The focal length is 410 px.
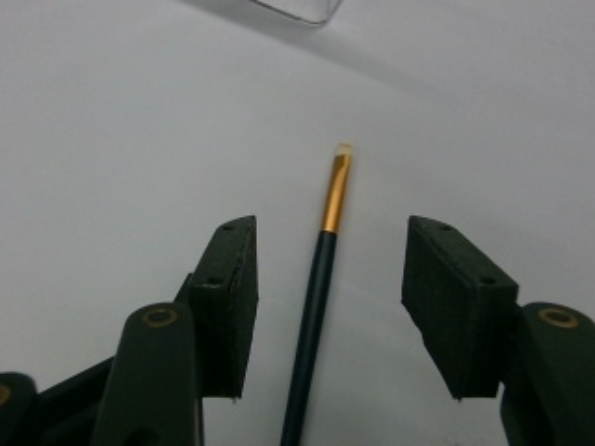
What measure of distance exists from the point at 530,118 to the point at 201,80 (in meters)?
0.15

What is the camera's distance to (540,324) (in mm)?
66

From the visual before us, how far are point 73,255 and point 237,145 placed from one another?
0.08 m

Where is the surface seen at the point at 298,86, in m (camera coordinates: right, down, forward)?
(0.000, -0.062, 0.182)

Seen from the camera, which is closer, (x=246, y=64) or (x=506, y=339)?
(x=506, y=339)

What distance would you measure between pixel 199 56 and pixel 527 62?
0.15m

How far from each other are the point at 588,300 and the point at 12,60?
26.4 cm

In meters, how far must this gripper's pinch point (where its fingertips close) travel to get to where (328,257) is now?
0.04

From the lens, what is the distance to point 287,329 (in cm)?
14.6

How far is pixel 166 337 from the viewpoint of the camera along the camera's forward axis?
0.208ft

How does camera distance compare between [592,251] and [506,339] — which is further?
[592,251]

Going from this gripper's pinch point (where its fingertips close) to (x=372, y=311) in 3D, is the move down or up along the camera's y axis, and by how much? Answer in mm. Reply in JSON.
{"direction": "down", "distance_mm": 26}

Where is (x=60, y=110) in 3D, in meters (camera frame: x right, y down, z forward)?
(-0.104, -0.049, 0.175)

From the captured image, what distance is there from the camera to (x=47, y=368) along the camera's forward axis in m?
0.14

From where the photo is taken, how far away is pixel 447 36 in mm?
194

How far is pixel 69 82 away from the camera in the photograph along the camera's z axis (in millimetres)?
180

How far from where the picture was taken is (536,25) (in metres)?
0.20

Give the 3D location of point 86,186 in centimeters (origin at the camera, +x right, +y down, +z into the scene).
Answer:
(-8.6, -1.5, 16.3)

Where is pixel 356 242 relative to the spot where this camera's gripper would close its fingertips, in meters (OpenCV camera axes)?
(0.014, 0.001, 0.045)

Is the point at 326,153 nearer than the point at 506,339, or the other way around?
the point at 506,339

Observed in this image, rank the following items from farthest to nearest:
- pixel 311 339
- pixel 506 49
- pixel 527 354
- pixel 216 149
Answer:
pixel 506 49 → pixel 216 149 → pixel 311 339 → pixel 527 354

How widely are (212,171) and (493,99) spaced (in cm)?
12.9

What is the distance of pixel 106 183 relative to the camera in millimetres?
164

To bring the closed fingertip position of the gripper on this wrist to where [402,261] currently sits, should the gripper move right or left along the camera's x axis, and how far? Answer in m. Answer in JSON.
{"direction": "right", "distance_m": 0.032}

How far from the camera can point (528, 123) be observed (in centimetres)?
17.8

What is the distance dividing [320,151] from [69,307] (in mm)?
114

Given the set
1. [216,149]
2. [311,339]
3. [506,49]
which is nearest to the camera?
[311,339]
